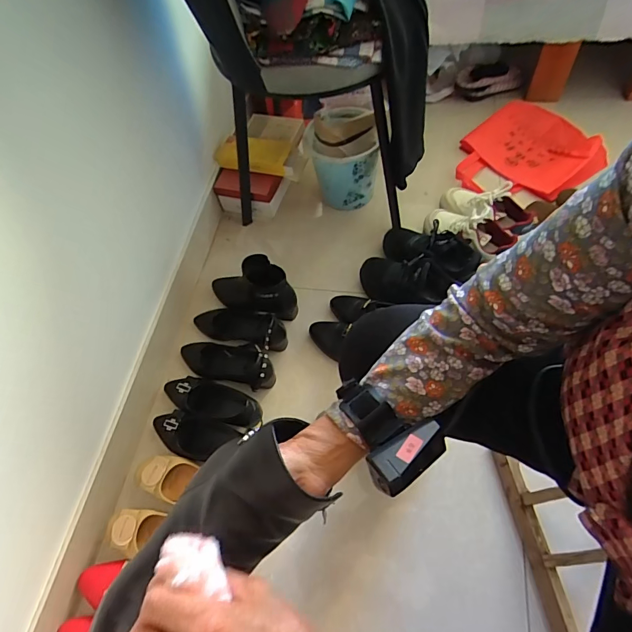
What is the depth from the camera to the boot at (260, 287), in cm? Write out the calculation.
Edge pixels: (211, 284), (297, 304)
True span parallel to the image plane ~ 21.2 cm
Span in pixels = sqrt((297 - 211)**2 + (304 - 284)**2) = 88 px
Focal length ~ 410 px
Distance from the camera = focal length * true span / span in pixels = 410 * 21.2 / 88 = 98.8 cm
